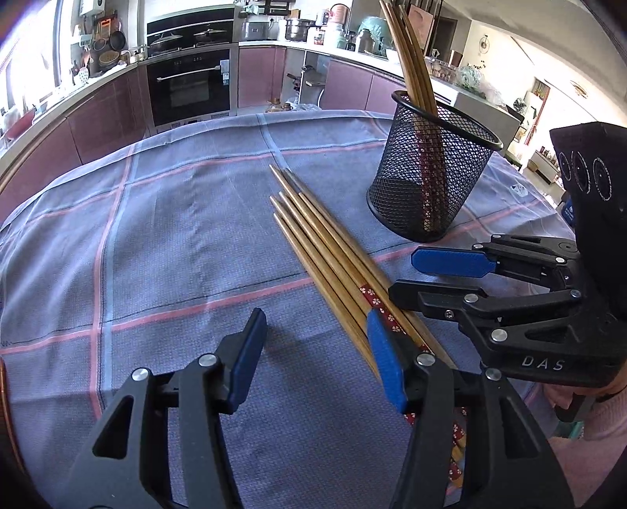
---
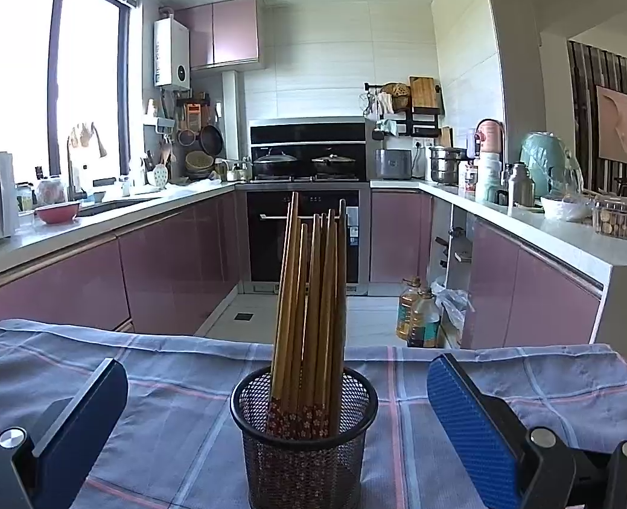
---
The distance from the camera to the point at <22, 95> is 121.6 cm.
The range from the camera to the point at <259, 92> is 280.1 cm.
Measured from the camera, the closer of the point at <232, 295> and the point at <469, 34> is the point at <469, 34>.
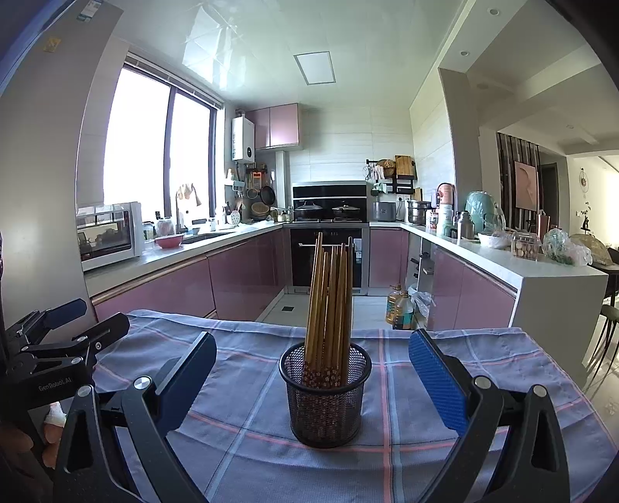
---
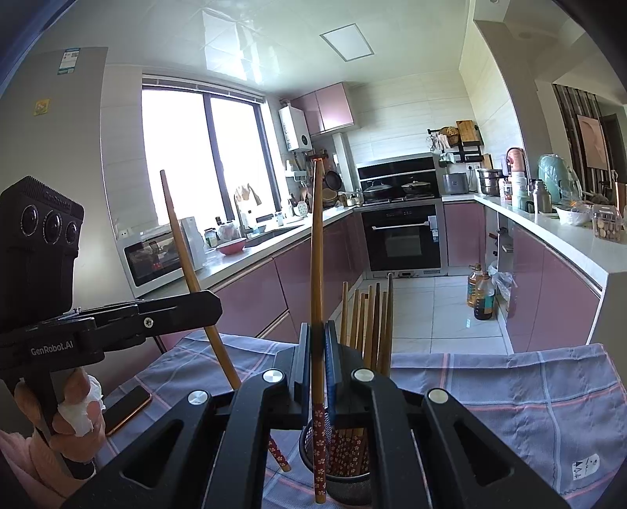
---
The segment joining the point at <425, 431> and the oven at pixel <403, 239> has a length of 237.5 cm.
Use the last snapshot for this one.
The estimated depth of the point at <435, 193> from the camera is 217.5 cm.
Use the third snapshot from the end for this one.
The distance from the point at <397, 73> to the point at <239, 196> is 160.9 cm.
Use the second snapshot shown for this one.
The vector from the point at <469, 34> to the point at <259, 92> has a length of 170.9 cm.
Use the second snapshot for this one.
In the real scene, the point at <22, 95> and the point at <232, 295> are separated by 185.6 cm, point to point.
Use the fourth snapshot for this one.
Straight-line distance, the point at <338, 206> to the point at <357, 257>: 64.4 cm.
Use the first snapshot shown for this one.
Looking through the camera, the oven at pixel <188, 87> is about 152.0 cm away.
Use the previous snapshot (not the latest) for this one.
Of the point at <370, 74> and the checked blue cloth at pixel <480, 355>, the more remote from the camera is the point at <370, 74>.
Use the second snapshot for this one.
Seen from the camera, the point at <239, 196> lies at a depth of 246.1 cm.
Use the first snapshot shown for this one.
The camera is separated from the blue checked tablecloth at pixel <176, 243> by 14.8 cm.
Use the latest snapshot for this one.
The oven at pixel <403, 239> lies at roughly 224.8 cm from the camera.
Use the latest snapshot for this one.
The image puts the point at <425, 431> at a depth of 5.8 cm.
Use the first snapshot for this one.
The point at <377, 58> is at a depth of 72.8 cm.
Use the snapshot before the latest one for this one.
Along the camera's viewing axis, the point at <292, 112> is 241.9 cm out.
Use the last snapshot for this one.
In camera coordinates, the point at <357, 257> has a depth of 247.6 cm.
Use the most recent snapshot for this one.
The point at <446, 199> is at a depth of 189.4 cm.
